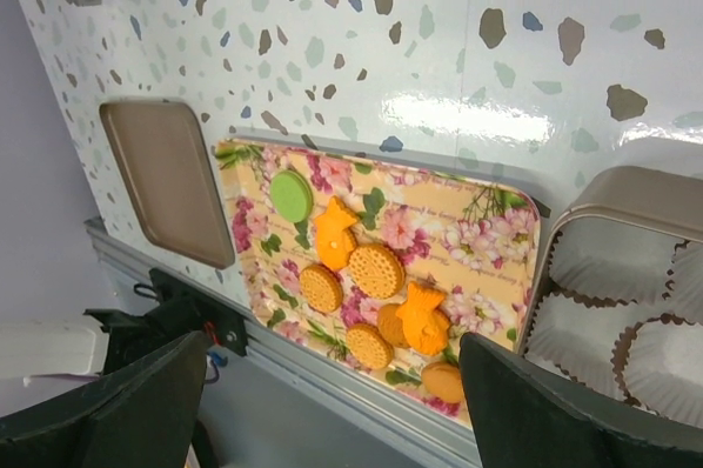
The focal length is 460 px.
Would the white paper cup located at (x=604, y=258) survive a crop that discards the left half of the image?
Yes.
To list the white paper cup located at (x=604, y=258) after the orange fish-shaped cookie located at (x=424, y=325) when naming things across the image from one edge to the other, which edge, left or right, do you begin at?
Left.
